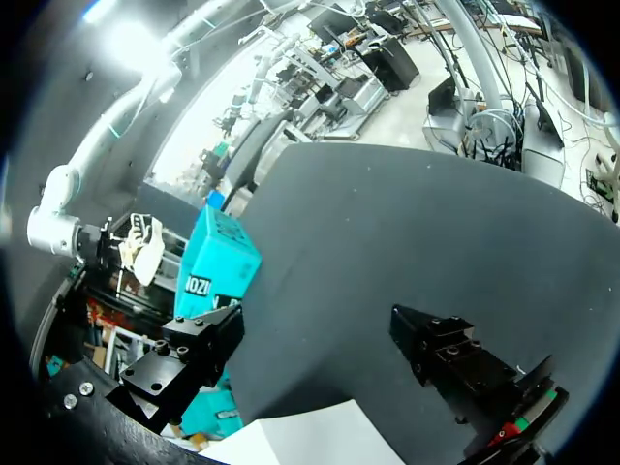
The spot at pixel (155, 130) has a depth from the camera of 355.8 cm.
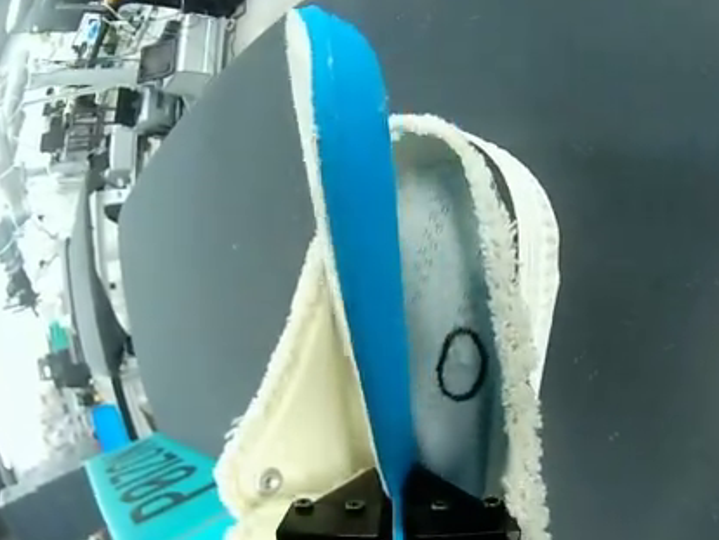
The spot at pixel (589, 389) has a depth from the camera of 11.5 cm.
